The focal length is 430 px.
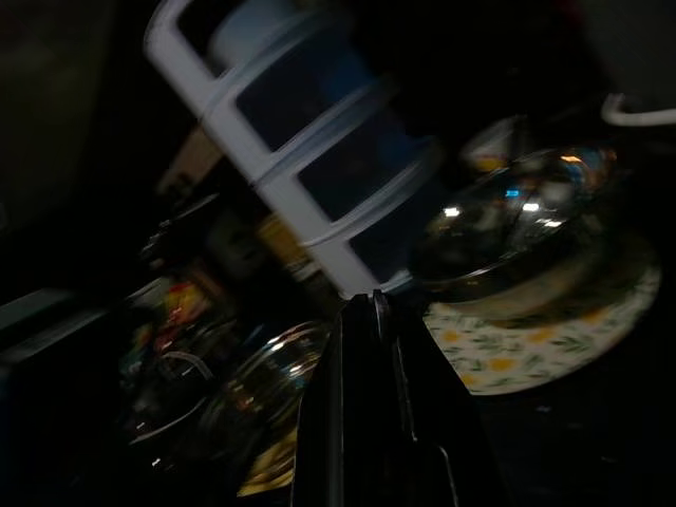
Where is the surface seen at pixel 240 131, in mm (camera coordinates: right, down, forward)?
(-112, -134, 484)

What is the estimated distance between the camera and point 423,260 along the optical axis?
0.368 m

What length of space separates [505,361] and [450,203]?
6.29 inches

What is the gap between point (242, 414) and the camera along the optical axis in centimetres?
45.5

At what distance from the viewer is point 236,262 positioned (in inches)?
31.61

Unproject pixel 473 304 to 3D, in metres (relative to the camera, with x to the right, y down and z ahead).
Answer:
(0.096, 0.039, 0.298)

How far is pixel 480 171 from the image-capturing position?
508 mm

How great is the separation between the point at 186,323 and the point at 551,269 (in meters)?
0.909

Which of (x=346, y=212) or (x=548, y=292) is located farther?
(x=346, y=212)

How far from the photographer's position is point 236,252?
0.805 metres

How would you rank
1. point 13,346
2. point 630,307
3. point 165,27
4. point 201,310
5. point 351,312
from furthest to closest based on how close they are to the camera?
point 201,310
point 165,27
point 630,307
point 13,346
point 351,312

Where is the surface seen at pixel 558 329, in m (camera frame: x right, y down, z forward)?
(0.149, 0.054, 0.284)

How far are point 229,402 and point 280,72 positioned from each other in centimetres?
37.6

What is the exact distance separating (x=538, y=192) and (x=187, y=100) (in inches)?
15.76

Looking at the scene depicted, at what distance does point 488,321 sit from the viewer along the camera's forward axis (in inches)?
13.46

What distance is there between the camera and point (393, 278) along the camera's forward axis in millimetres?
514

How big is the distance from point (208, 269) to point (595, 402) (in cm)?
67.5

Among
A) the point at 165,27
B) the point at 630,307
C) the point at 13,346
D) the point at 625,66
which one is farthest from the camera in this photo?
the point at 165,27

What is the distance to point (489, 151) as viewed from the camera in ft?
1.586

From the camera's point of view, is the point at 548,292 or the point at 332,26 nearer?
the point at 548,292

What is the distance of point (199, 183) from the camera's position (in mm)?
984

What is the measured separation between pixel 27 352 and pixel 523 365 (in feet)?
0.884

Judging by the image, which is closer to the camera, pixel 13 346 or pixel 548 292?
pixel 13 346
